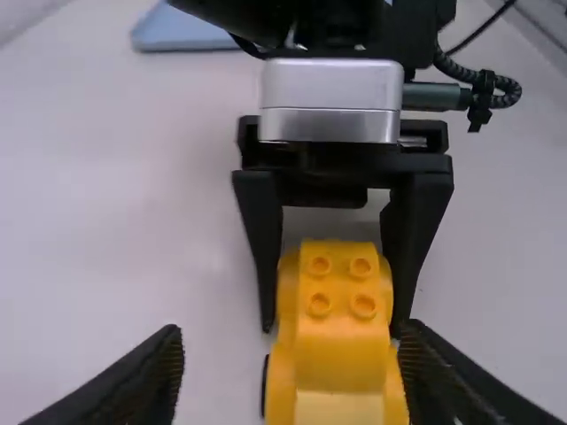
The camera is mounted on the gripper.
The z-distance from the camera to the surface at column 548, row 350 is 171 millimetres.
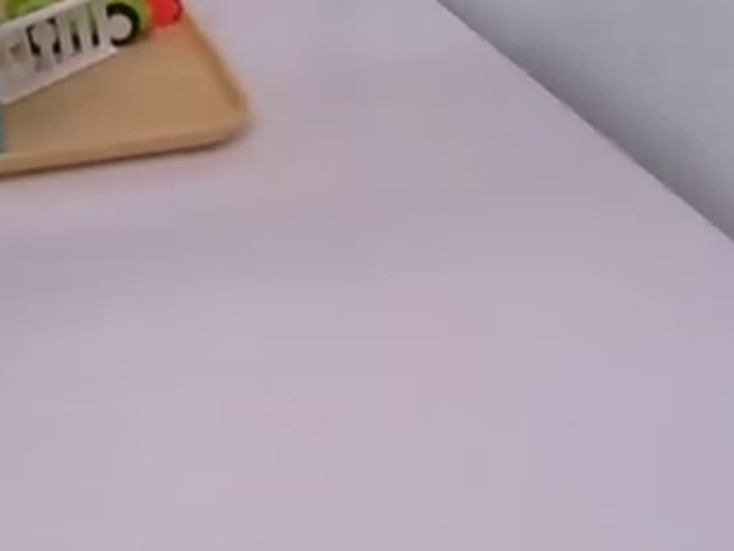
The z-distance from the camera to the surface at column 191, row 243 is 442 millimetres.
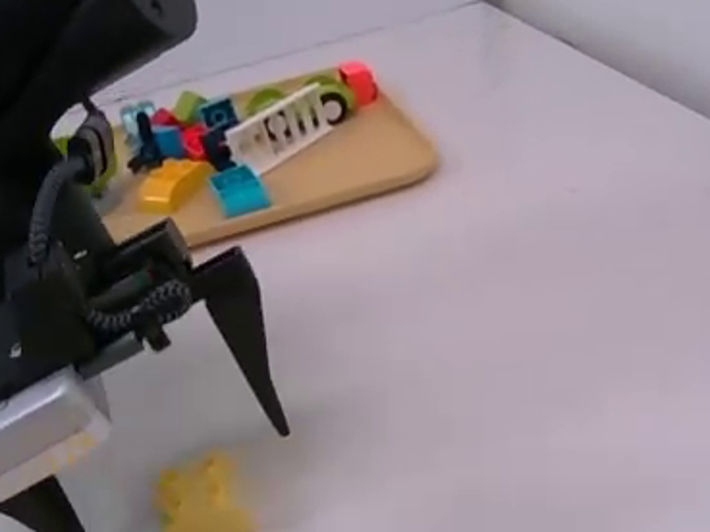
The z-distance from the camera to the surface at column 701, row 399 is 333 millimetres.
